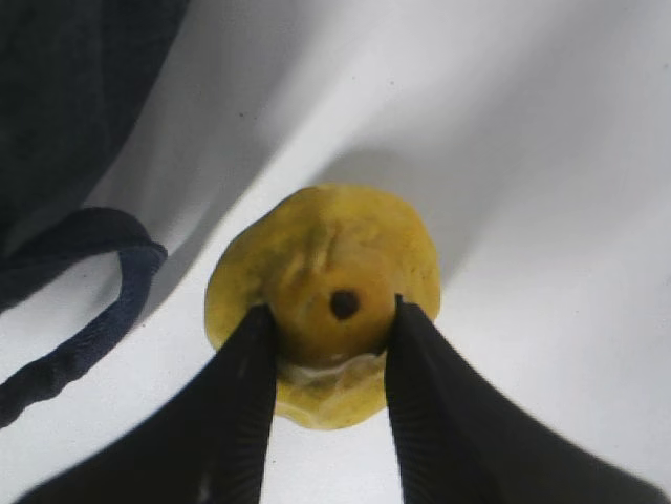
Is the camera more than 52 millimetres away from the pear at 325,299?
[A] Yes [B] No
A
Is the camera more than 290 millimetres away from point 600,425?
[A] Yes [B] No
B
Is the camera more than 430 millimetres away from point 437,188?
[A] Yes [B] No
B
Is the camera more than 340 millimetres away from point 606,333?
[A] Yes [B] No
B
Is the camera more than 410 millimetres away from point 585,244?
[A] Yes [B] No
B
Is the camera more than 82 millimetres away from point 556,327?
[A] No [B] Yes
B
